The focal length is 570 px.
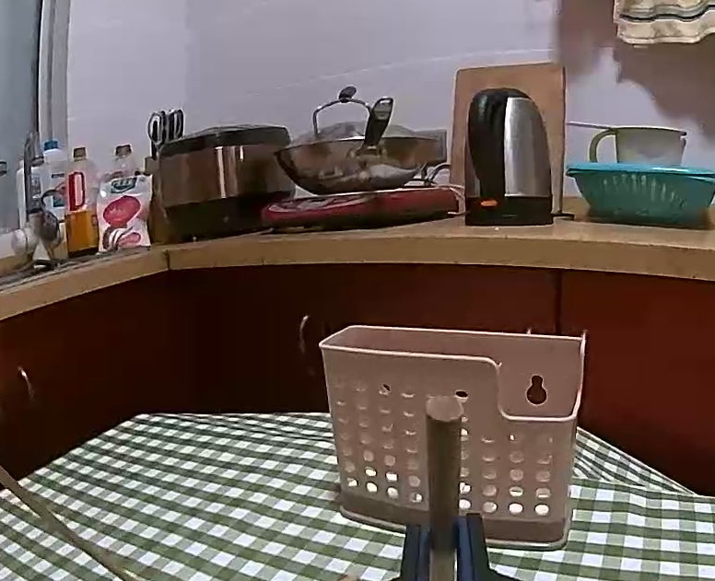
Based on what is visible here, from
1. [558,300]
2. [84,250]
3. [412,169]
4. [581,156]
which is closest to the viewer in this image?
[558,300]

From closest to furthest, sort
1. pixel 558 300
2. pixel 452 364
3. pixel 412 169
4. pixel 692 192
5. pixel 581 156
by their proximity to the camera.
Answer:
pixel 452 364, pixel 558 300, pixel 692 192, pixel 581 156, pixel 412 169

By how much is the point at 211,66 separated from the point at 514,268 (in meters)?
1.36

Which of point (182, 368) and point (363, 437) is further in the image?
point (182, 368)

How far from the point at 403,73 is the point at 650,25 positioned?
0.60 metres

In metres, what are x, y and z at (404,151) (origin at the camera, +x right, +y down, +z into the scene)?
(0.083, -0.264, 1.044)

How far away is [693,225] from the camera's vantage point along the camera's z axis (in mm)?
877

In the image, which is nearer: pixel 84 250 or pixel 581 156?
pixel 581 156

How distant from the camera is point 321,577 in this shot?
356 millimetres

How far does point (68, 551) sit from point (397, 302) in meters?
0.55

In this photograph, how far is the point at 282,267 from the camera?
0.91 m

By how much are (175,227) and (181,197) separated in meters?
0.07

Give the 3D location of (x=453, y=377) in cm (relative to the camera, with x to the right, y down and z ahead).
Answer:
(6.2, 5.6, 35.9)

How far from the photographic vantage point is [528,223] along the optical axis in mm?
867

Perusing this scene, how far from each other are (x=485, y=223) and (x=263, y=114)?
3.094 feet

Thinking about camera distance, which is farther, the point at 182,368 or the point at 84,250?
the point at 84,250

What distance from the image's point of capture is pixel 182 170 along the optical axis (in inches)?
44.76

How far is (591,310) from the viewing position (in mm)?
665

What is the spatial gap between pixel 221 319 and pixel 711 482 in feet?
2.76

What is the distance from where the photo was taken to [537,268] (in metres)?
0.68

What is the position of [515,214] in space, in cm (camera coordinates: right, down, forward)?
(24.2, -12.3, 85.9)

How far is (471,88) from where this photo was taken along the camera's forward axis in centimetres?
123.1

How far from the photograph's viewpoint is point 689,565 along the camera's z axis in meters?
0.31
